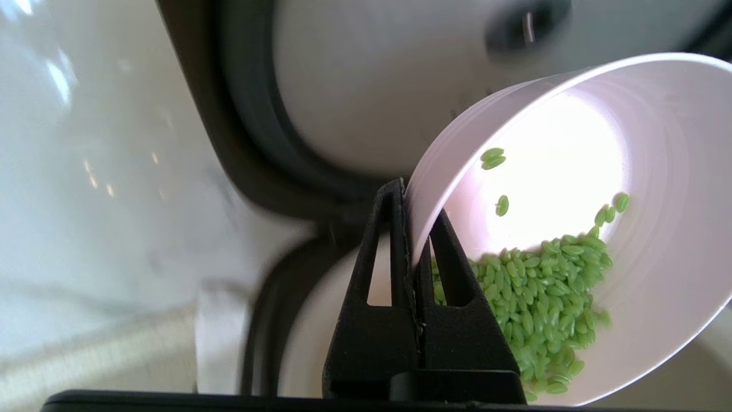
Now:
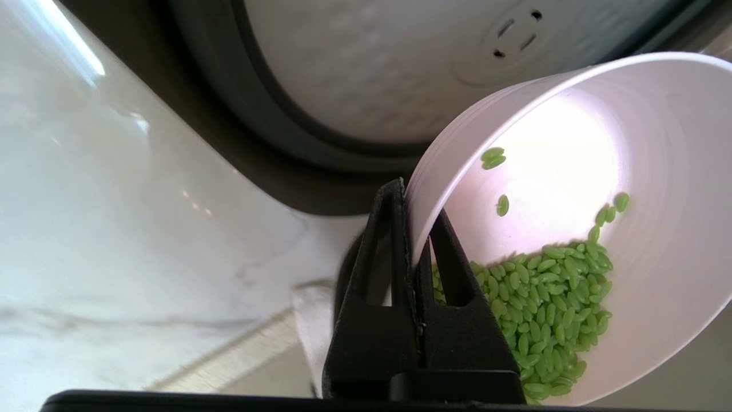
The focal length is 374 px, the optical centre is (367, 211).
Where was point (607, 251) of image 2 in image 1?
moved
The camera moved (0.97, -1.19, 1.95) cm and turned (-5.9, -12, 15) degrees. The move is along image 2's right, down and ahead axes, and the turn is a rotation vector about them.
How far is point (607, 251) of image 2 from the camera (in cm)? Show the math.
Match in image 1: it moved, so can't triangulate
Estimated depth ~ 17.3 cm
